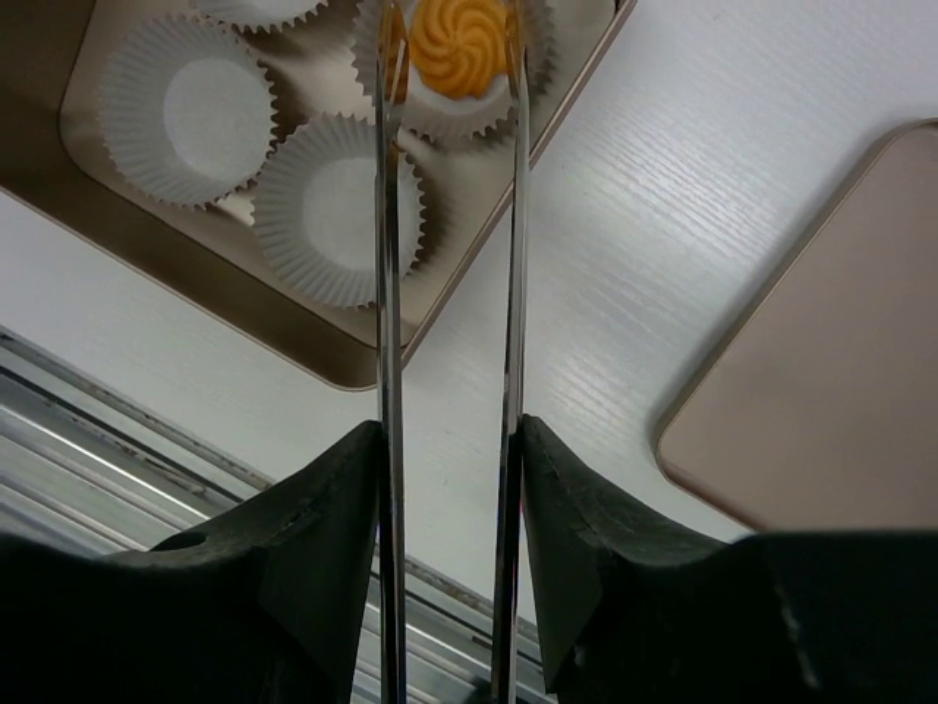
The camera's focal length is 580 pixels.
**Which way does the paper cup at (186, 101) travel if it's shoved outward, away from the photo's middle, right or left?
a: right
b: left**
b

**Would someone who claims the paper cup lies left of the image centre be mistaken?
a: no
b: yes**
a

